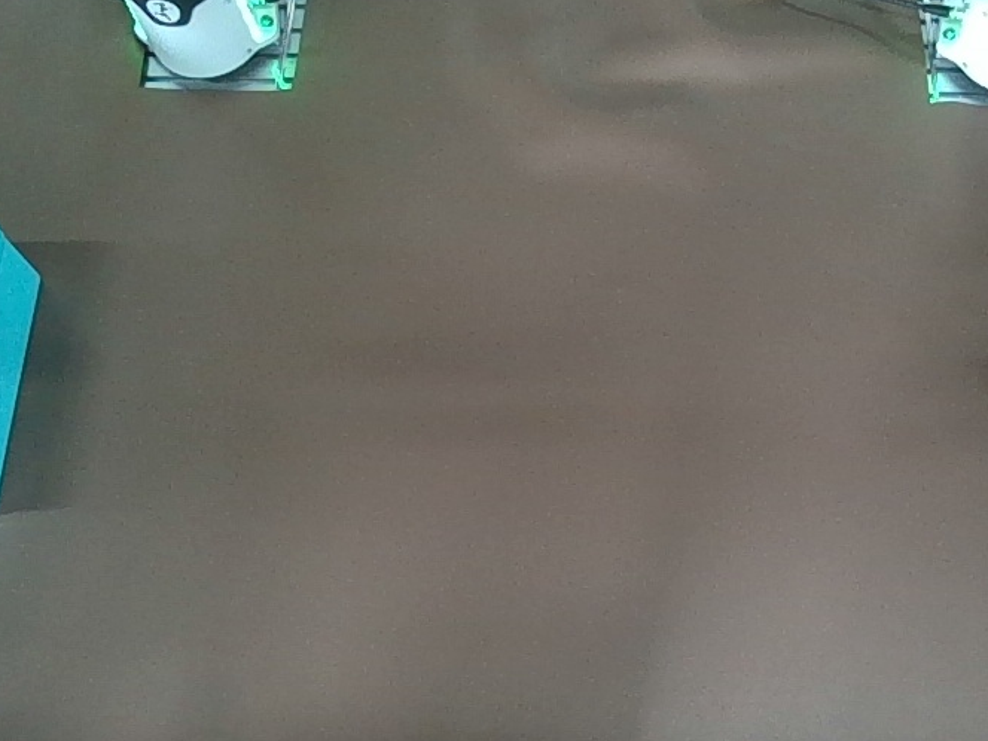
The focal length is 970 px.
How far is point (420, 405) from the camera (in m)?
1.11
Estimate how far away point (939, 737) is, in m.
0.99
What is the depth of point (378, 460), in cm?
109.3
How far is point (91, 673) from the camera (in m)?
1.02
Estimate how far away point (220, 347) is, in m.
1.14
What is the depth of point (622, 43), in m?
1.25
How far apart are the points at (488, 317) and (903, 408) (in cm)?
49.2
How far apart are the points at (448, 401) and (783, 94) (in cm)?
58.1
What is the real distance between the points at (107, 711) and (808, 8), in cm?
118.6
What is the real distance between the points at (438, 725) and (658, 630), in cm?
24.8
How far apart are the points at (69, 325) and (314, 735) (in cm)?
57.0
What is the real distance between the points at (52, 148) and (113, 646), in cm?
64.0
